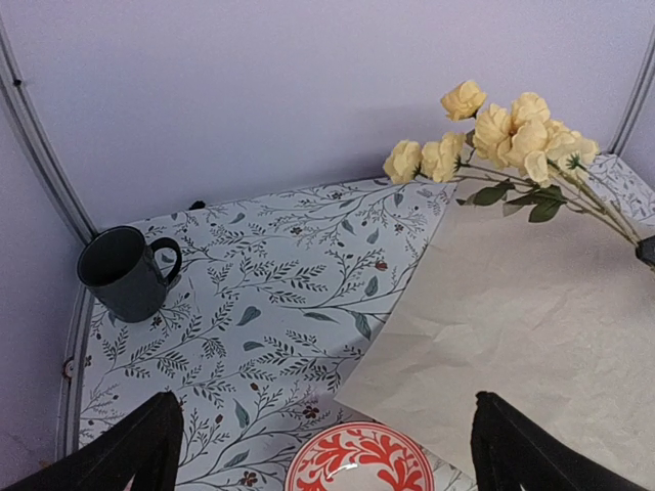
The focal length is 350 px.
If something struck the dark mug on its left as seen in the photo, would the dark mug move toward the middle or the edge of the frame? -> the middle
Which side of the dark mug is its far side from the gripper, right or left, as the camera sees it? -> left
